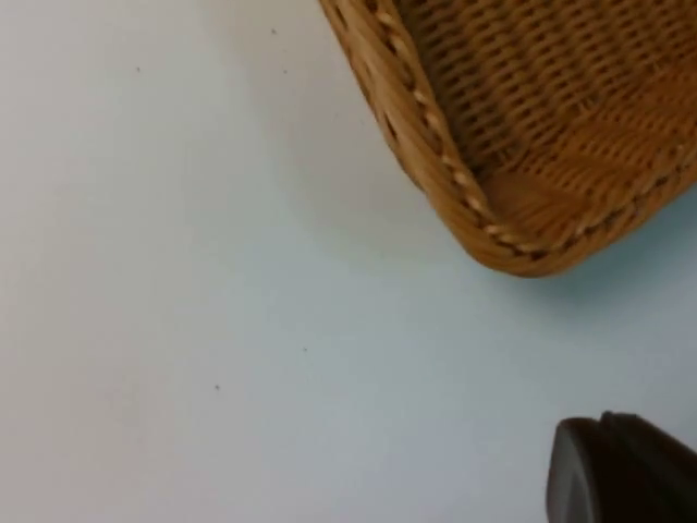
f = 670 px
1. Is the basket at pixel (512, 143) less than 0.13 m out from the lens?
no
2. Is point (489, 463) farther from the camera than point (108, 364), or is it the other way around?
point (489, 463)
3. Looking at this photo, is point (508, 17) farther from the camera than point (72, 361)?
yes
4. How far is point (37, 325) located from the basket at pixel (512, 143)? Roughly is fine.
0.20 m
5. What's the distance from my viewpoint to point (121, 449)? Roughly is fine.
0.24 m
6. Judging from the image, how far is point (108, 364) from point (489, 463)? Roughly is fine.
0.16 m
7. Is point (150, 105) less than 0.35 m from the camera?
yes
